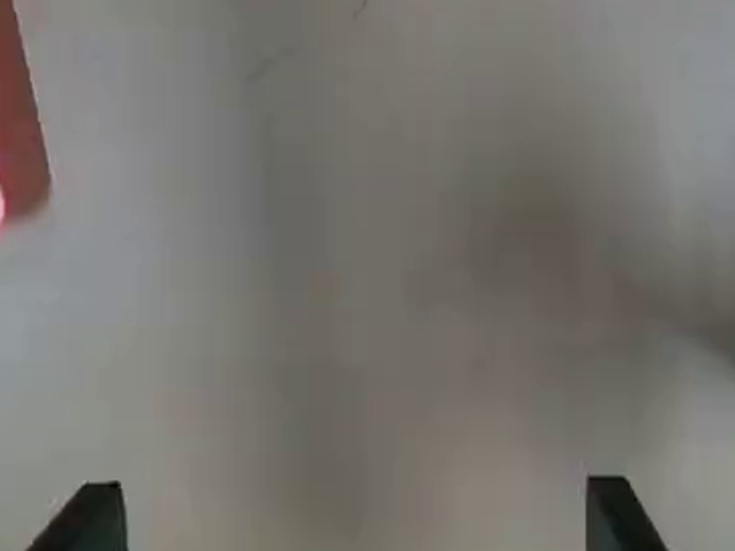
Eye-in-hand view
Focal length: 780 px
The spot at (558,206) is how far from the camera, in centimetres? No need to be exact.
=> 54 cm
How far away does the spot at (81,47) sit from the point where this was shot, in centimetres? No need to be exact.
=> 53 cm
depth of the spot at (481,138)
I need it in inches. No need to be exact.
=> 21 in
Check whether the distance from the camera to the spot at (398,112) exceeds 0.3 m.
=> yes
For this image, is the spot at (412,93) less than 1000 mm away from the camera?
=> yes
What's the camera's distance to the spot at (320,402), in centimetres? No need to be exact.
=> 61 cm
